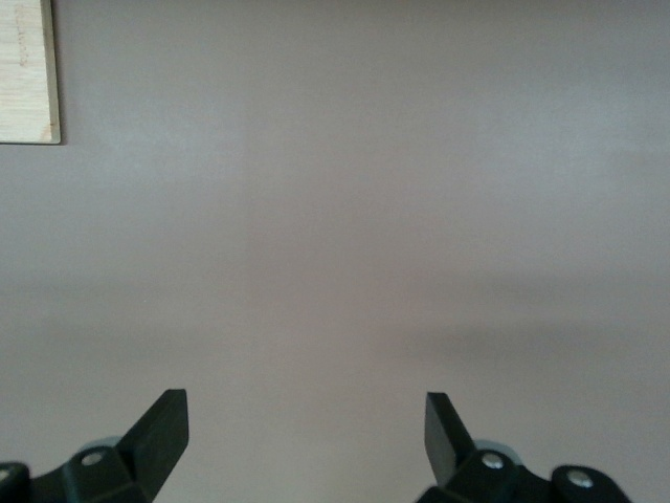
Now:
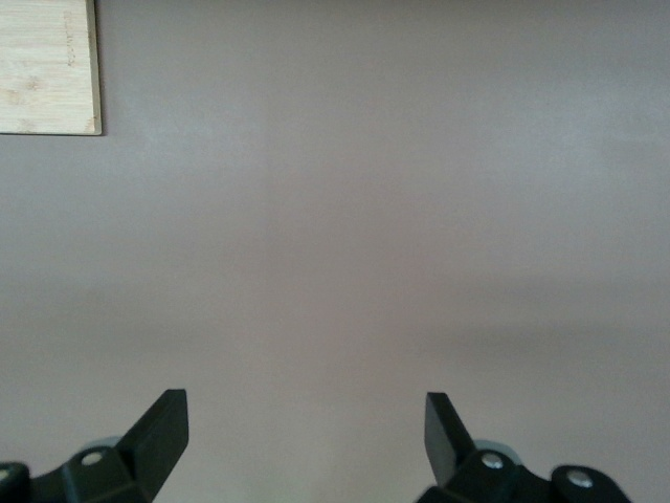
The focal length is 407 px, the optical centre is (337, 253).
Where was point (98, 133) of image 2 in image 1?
[56, 142]
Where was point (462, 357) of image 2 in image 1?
[461, 386]
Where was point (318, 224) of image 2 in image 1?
[303, 242]
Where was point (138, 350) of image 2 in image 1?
[104, 382]
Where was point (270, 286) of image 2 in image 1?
[251, 311]
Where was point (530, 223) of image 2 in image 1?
[534, 240]
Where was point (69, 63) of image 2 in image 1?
[21, 63]
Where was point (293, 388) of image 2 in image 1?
[277, 422]
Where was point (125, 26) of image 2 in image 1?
[86, 23]
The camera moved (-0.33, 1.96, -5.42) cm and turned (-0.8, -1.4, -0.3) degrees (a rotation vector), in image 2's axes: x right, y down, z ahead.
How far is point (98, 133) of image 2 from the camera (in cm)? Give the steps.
Same point in image 1: (56, 142)
Lens distortion: small
Without the rotation = (56, 142) rotated by (0.8, 1.4, 0.3) degrees = (70, 136)
Shift in x = 70 - 98 = -28 px
Pixels from centre = 70 - 337 = -267 px
Depth = (focal length × move right - pixels from centre × move ahead) / shift = (407 × (-0.33) - (-267) × (-5.42)) / (-28) = (-134.31 - 1447.14) / (-28) = -1581.45 / (-28) = 56.5 cm
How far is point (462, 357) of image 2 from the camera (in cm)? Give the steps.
Same point in image 1: (461, 386)
Lens distortion: small
Without the rotation = (461, 386) rotated by (0.8, 1.4, 0.3) degrees = (471, 381)
Shift in y = 381 - 357 = 24 px
Pixels from centre = 381 - 253 = 128 px
Depth = (focal length × move down - pixels from centre × move ahead) / shift = (407 × 1.96 - 128 × (-5.42)) / 24 = (797.72 - (-693.76)) / 24 = 1491.48 / 24 = 62.1 cm
